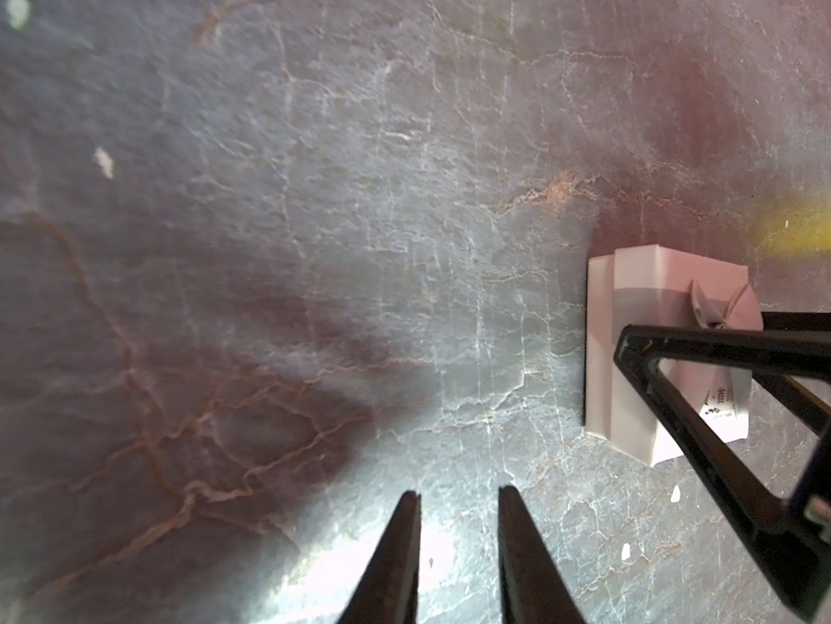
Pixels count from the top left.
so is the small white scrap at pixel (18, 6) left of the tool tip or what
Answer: Yes
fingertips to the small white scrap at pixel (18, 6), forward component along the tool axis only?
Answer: 2.8 centimeters
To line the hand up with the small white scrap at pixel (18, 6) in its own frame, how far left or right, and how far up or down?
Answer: 8.8 centimeters left, then 10.2 centimeters up
